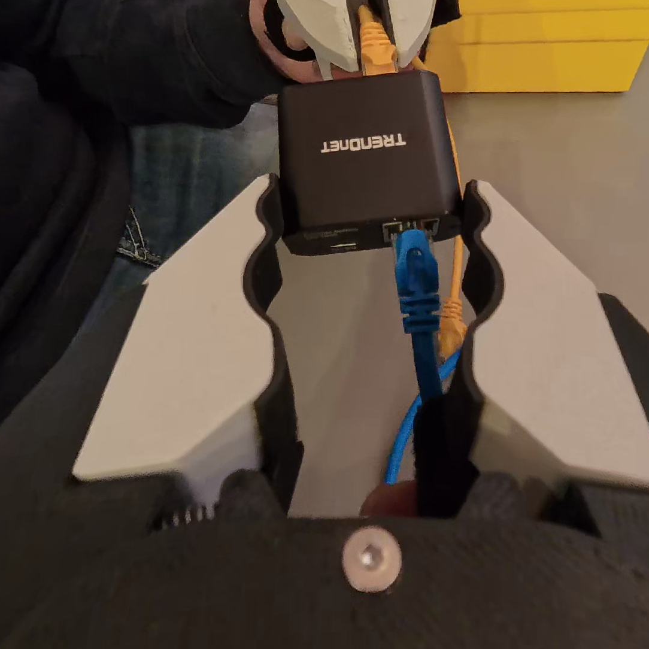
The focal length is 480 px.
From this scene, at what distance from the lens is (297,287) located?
0.322m

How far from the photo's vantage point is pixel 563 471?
64 millimetres

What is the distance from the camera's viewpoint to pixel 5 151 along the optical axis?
30.8cm

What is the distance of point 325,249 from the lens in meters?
0.147

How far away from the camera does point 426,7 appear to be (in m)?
0.153

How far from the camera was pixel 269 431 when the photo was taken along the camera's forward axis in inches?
3.09

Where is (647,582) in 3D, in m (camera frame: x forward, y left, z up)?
(0.052, -0.033, -0.025)

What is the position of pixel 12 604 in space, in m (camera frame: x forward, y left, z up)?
(0.060, 0.031, -0.027)

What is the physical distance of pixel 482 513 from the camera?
6.1 centimetres

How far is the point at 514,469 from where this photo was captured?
0.071 meters

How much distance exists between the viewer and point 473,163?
1.167 ft
